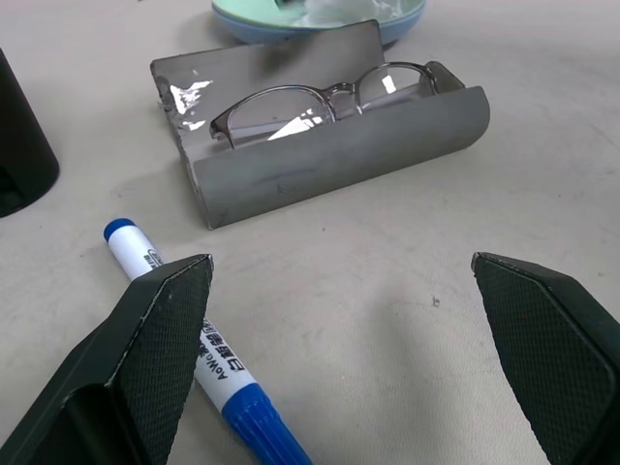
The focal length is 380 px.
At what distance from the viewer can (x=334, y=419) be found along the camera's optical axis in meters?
0.113

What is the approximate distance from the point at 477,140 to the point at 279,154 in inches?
4.77

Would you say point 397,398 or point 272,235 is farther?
point 272,235

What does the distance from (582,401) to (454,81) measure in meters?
0.180

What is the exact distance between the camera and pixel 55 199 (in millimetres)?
170

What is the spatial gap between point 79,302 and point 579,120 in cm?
27.9

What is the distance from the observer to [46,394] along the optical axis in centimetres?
5.5

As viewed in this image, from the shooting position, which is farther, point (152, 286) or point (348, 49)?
point (348, 49)

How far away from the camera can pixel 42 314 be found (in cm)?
13.0

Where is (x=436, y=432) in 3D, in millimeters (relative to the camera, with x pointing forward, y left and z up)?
(109, -37, -58)

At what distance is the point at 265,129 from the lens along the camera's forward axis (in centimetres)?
19.4

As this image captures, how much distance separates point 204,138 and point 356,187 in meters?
0.080

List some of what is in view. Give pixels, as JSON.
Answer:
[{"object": "glasses", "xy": [320, 96]}]

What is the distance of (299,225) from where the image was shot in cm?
16.9

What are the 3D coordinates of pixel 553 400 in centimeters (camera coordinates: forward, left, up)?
(6.8, -4.5, -3.1)

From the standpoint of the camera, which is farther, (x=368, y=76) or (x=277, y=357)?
(x=368, y=76)

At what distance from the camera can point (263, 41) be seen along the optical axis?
0.258 metres

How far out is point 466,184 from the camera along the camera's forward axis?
0.188 metres
